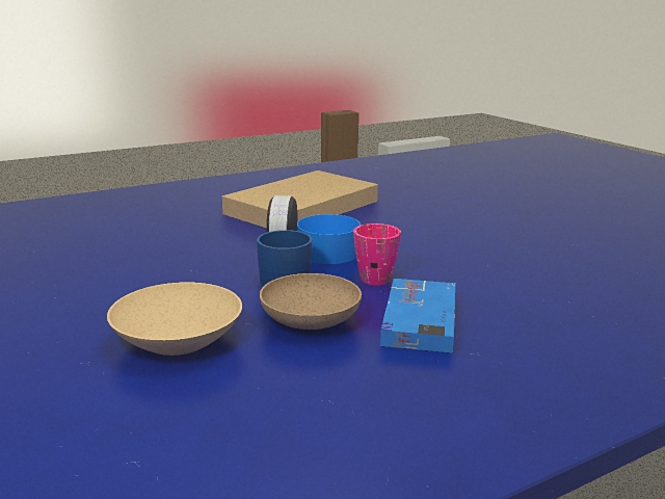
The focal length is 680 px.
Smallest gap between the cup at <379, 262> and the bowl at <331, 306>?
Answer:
about 0.064 metres
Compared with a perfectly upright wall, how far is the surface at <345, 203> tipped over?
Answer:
about 0 deg
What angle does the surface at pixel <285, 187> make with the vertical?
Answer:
about 90 deg
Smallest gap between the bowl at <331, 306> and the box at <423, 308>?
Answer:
about 0.032 metres
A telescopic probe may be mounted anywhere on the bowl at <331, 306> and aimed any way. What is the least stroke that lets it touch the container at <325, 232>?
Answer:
about 0.120 metres
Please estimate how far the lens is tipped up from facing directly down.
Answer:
about 69 deg
